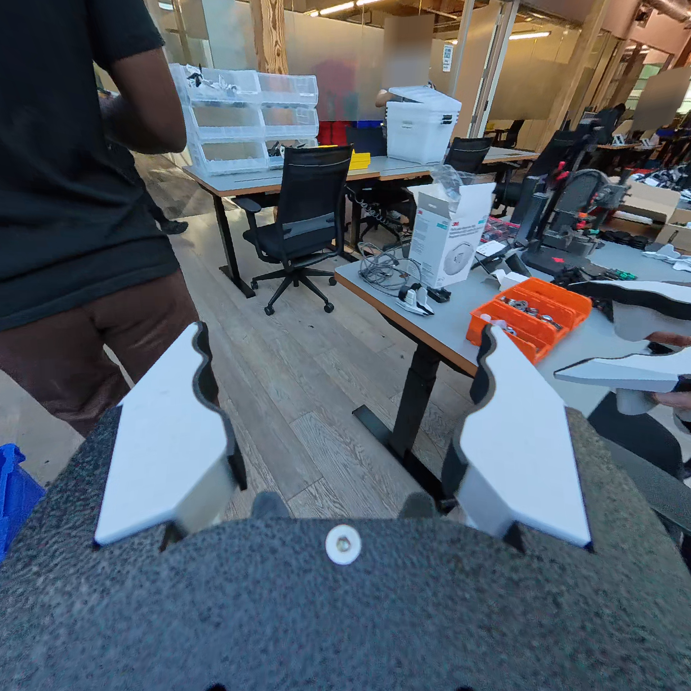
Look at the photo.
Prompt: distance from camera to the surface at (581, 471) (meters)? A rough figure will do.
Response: 0.07

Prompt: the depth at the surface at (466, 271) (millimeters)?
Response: 915

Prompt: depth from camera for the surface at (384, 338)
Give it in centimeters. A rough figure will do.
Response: 188

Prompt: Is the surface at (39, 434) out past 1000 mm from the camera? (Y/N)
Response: Y.

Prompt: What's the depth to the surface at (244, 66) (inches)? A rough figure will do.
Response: 121

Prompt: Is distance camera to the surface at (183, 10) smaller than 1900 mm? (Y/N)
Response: N.

